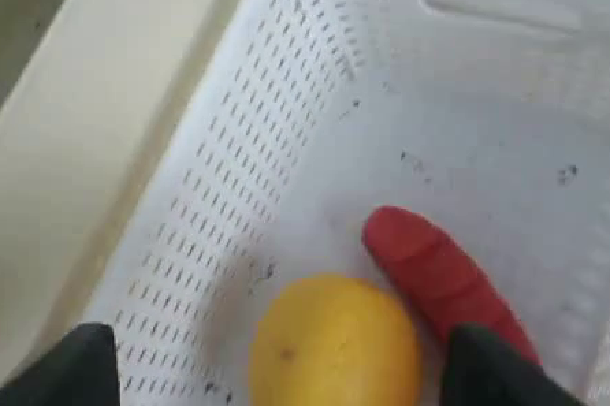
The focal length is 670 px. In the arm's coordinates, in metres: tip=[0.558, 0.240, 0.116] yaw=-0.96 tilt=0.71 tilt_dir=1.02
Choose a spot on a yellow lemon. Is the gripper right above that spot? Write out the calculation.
Yellow lemon: pixel (333, 376)
Going straight down, the gripper lands at: (373, 378)
Gap right in the image ≈ -0.012 m
Gap up in the image ≈ 0.001 m
Image right, in the arm's axes = (cos(yaw), sin(yaw)) = (cos(-0.96), sin(-0.96)) = (0.574, -0.819)
Image up, in the arm's axes = (-sin(yaw), cos(yaw)) = (0.819, 0.574)
Move = gap right · image right + gap up · image up = -0.012 · (0.574, -0.819) + 0.001 · (0.819, 0.574) = (-0.006, 0.010) m
Goal = tip + move = (0.558, 0.240) + (-0.006, 0.010) = (0.552, 0.250) m
Length of the move = √((-0.006)² + 0.010²) = 0.012 m
Lined up (within 0.02 m)? 0.012 < 0.02, so yes
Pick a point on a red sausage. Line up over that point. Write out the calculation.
Red sausage: pixel (424, 263)
Going straight down, the gripper lands at: (373, 378)
Gap right in the image ≈ 0.015 m
Gap up in the image ≈ 0.039 m
Image right, in the arm's axes = (cos(yaw), sin(yaw)) = (cos(-0.96), sin(-0.96)) = (0.574, -0.819)
Image up, in the arm's axes = (-sin(yaw), cos(yaw)) = (0.819, 0.574)
Move = gap right · image right + gap up · image up = 0.015 · (0.574, -0.819) + 0.039 · (0.819, 0.574) = (0.041, 0.010) m
Goal = tip + move = (0.558, 0.240) + (0.041, 0.010) = (0.599, 0.250) m
Length of the move = √(0.041² + 0.010²) = 0.042 m
Lined up before moving (within 0.02 m)? 0.042 ≥ 0.02, so no
